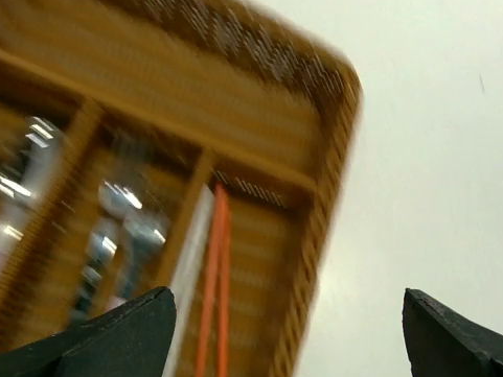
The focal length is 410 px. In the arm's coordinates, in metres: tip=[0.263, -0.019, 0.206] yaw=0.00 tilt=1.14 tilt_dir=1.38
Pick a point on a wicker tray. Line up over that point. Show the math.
Wicker tray: at (243, 105)
Going straight down, the gripper lands at: (203, 321)
Error right in the image ≈ 0.024 m
Error up in the image ≈ 0.193 m
Image right, in the arm's axes = (cos(yaw), sin(yaw)) = (cos(0.00), sin(0.00)) = (1.000, 0.000)
Image up, in the arm's axes = (-sin(yaw), cos(yaw)) = (0.000, 1.000)
Move = error right × image right + error up × image up = 0.024 × (1.000, 0.000) + 0.193 × (0.000, 1.000) = (0.024, 0.193) m
New position = tip + move = (0.263, -0.019) + (0.024, 0.193) = (0.287, 0.174) m
Distance to move = √(0.024² + 0.193²) = 0.194 m
Lined up already (within 0.02 m)? 0.194 ≥ 0.02, so no
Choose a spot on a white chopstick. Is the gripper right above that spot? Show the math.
White chopstick: at (187, 271)
Going straight down, the gripper lands at: (203, 321)
Error right in the image ≈ -0.015 m
Error up in the image ≈ 0.039 m
Image right, in the arm's axes = (cos(yaw), sin(yaw)) = (cos(0.00), sin(0.00)) = (1.000, 0.000)
Image up, in the arm's axes = (-sin(yaw), cos(yaw)) = (0.000, 1.000)
Move = error right × image right + error up × image up = -0.015 × (1.000, 0.000) + 0.039 × (0.000, 1.000) = (-0.015, 0.039) m
New position = tip + move = (0.263, -0.019) + (-0.015, 0.039) = (0.248, 0.020) m
Distance to move = √((-0.015)² + 0.039²) = 0.042 m
Lined up (within 0.02 m)? 0.042 ≥ 0.02, so no
